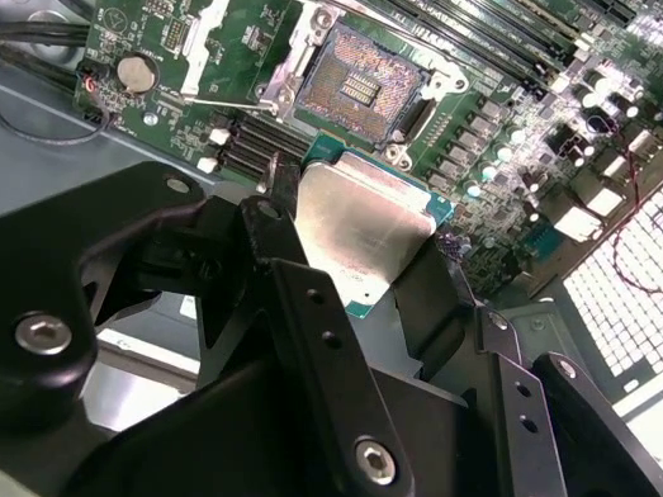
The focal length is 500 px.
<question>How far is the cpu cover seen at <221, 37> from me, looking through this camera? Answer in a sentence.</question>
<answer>The depth of the cpu cover seen at <221, 37> is 10.4 in.</answer>
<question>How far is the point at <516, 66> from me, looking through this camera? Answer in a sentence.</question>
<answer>The depth of the point at <516, 66> is 10.6 in.</answer>
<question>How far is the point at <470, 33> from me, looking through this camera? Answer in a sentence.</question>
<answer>The depth of the point at <470, 33> is 10.2 in.</answer>
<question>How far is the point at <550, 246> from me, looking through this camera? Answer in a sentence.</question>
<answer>The depth of the point at <550, 246> is 12.9 in.</answer>
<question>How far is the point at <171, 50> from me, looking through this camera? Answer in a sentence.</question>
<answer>The depth of the point at <171, 50> is 10.6 in.</answer>
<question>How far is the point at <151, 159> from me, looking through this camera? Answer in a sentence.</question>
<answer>The depth of the point at <151, 159> is 11.7 in.</answer>
